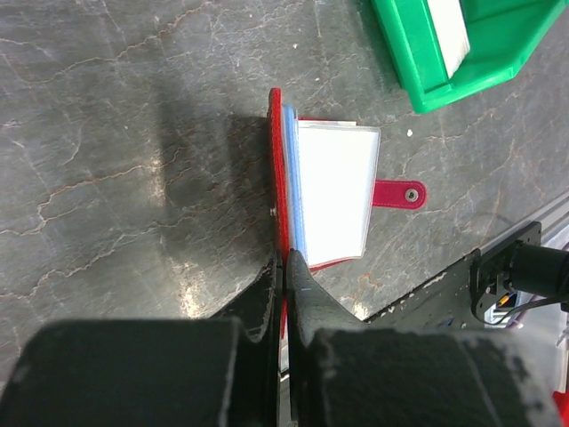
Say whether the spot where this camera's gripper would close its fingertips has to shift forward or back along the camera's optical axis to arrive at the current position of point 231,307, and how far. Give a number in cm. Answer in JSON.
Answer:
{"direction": "back", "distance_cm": 6.1}

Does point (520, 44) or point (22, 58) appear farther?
point (520, 44)

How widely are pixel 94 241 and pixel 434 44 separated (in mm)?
241

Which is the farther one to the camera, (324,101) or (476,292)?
(476,292)

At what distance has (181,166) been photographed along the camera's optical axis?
0.612 feet

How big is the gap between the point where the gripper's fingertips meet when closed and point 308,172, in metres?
0.084

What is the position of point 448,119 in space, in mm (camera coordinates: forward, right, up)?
(339, 156, 93)

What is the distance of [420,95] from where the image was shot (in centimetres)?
25.2

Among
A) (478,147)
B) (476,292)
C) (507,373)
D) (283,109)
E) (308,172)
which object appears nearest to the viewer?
(507,373)

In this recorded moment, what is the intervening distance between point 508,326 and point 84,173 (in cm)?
55.3

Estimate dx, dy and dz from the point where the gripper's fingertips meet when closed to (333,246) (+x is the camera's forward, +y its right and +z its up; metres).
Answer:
(0.091, 0.032, -0.003)

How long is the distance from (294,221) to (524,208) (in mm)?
489

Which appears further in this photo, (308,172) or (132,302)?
(308,172)

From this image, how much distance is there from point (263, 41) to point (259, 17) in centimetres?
1.3

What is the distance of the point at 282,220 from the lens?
0.452 feet

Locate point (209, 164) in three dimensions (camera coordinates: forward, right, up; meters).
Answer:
(0.196, -0.045, 0.028)

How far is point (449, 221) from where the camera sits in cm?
36.8

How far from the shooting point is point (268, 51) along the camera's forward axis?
209 millimetres

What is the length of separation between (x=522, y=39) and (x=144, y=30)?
259 millimetres

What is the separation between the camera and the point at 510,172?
0.448m

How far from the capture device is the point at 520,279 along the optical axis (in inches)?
16.96

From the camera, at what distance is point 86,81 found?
0.155 metres

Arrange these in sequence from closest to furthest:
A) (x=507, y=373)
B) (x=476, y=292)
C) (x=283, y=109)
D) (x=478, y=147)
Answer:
(x=507, y=373) < (x=283, y=109) < (x=478, y=147) < (x=476, y=292)

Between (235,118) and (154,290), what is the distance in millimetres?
106

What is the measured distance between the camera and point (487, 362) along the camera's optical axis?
0.102 ft

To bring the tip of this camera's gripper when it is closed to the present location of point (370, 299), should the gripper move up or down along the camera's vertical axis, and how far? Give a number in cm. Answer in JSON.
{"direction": "down", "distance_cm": 5.4}

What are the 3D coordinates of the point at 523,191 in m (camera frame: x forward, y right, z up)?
(0.482, 0.326, 0.032)
